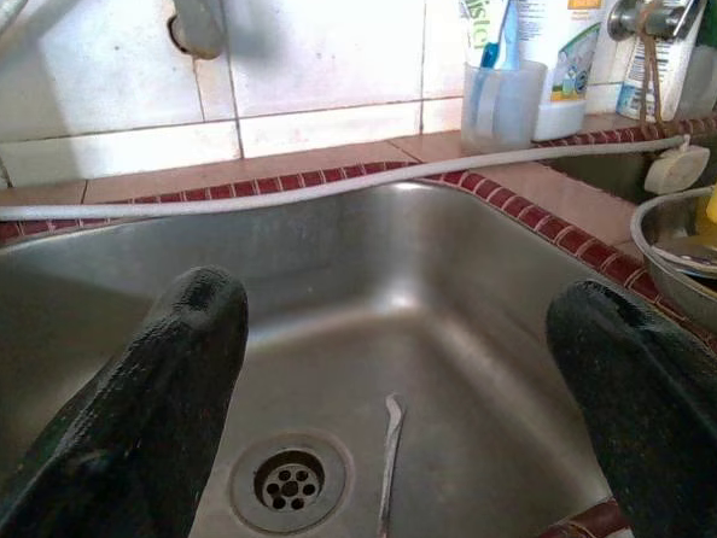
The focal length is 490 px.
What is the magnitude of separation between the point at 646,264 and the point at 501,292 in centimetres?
12.6

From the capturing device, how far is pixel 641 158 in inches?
20.44

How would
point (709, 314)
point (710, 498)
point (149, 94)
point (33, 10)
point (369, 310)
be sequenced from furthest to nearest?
point (369, 310) > point (149, 94) > point (33, 10) > point (709, 314) > point (710, 498)

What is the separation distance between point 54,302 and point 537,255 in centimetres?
34.3

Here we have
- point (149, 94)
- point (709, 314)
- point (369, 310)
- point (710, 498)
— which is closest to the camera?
point (710, 498)

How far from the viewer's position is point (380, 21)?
0.44 meters

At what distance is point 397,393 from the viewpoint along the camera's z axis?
0.40 m

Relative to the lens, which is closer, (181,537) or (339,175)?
(181,537)

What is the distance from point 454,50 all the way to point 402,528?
1.387 feet

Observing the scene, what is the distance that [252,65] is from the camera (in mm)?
418

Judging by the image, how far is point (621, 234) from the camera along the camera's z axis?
1.012 ft

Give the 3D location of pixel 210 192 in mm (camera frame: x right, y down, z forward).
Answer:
(-115, -60, 384)

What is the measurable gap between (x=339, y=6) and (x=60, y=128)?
9.79 inches

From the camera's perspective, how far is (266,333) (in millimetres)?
439

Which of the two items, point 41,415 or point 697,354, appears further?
point 41,415

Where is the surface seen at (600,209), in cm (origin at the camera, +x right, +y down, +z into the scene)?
(17.3, -4.3, 34.3)

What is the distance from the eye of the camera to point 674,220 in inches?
10.21

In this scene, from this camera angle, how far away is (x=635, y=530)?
0.240 feet

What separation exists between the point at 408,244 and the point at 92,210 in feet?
0.82

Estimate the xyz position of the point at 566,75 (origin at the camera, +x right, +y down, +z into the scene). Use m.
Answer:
(0.194, -0.181, 0.450)

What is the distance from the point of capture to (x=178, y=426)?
70mm

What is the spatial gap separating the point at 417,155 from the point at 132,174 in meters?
0.25

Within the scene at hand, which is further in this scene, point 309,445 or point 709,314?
point 309,445
